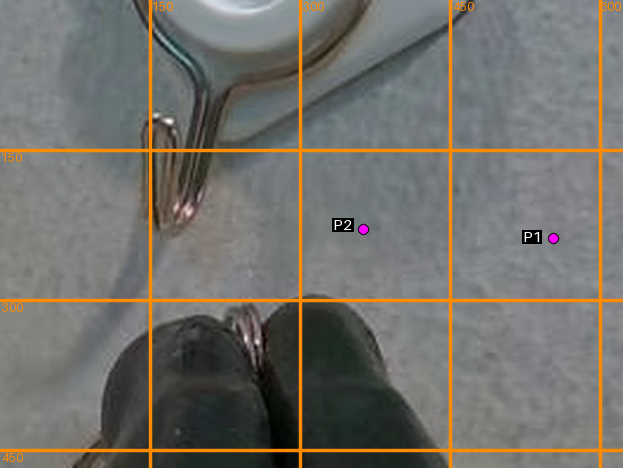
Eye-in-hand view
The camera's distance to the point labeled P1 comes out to 12.0 cm.
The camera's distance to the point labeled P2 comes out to 12.8 cm.
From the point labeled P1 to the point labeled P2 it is 2.4 cm.
